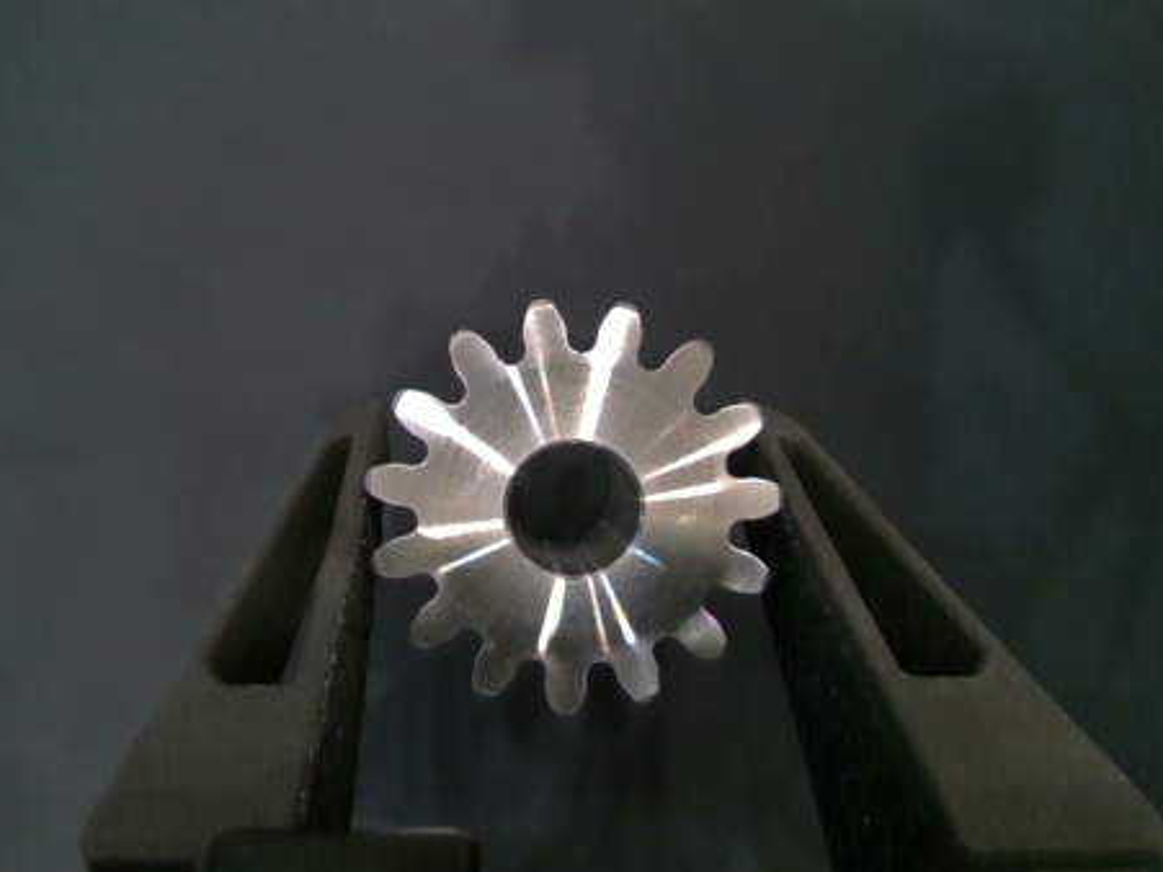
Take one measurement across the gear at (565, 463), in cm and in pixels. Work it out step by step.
True size ≈ 4.2 cm
Edge pixels: (538, 302), (600, 661)
Apparent size = √((600 - 538)² + (661 - 302)²) = 364 px
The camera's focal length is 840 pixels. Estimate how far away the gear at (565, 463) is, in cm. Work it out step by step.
Depth = focal length · true size / apparent size = 840 · 4.2 / 364 = 9.7 cm
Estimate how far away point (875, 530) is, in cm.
9.2
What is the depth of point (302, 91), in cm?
16.3
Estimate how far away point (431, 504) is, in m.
0.098
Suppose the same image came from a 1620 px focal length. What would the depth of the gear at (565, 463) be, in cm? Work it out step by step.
Depth = focal length · true size / apparent size = 1620 · 4.2 / 364 = 18.7 cm
